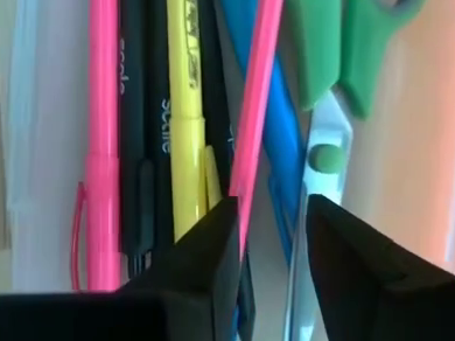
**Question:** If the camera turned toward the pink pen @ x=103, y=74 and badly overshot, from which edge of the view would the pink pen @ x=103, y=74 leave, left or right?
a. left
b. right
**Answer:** b.

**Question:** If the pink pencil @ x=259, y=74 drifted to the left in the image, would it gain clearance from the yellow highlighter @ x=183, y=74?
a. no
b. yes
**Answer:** a.

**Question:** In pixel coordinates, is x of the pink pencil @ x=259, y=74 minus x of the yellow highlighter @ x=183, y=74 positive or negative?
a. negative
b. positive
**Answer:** b.

